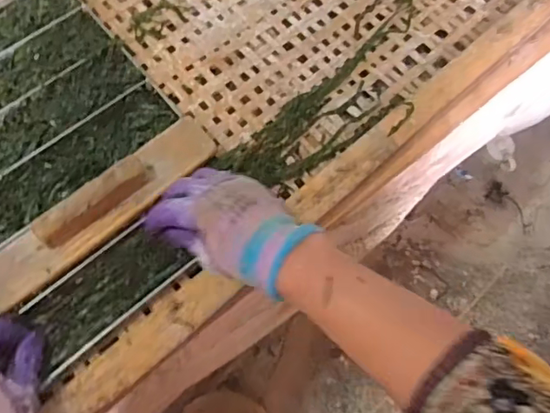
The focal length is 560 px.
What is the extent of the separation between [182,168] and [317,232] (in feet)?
0.46

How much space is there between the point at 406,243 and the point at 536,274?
326 millimetres

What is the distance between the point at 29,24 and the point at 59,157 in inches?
6.50

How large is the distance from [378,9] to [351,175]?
22.7 cm

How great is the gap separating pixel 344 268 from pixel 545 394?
0.15m

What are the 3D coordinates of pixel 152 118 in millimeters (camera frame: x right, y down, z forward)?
(-122, -89, 550)

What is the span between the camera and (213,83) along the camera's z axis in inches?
23.12

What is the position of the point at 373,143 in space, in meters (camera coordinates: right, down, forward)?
(0.100, -0.066, 0.566)

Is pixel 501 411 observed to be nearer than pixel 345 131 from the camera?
Yes

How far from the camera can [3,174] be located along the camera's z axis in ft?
1.73

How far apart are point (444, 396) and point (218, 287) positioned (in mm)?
221

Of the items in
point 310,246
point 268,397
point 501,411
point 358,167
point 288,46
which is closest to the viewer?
point 501,411

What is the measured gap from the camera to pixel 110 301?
49.9 centimetres

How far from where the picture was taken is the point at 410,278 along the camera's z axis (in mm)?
1440

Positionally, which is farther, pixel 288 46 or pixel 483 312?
pixel 483 312

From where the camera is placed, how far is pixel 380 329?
396 millimetres

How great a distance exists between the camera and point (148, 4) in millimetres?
618

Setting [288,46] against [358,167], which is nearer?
[358,167]

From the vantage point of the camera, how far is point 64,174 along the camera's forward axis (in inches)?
20.90

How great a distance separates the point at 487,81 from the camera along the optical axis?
0.63m

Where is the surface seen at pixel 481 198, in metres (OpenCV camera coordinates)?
(0.538, -0.025, 1.460)

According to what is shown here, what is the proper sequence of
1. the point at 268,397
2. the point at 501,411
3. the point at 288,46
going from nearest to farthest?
the point at 501,411
the point at 288,46
the point at 268,397

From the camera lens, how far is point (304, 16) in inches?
25.14
